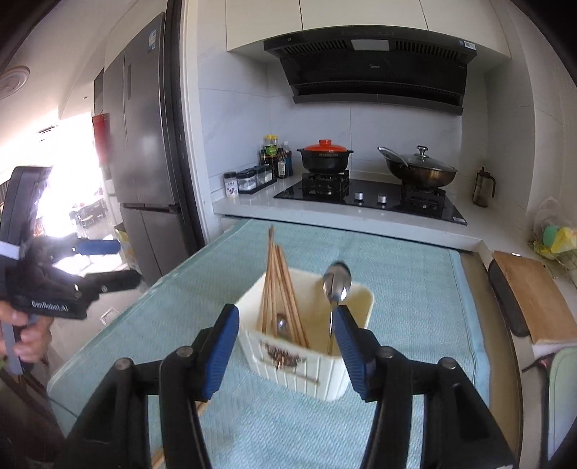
> The chopsticks @ [276, 285]: less than 58 cm from camera? True or false?
true
> Report the depth value at the spoon @ [337, 281]. Use centimeters.
29.6
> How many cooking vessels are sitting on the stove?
Two
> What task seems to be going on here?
Chopsticks and spoons are being sorted into a basket using grippers.
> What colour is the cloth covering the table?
Light blue-green
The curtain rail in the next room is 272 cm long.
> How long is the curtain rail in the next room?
272 cm
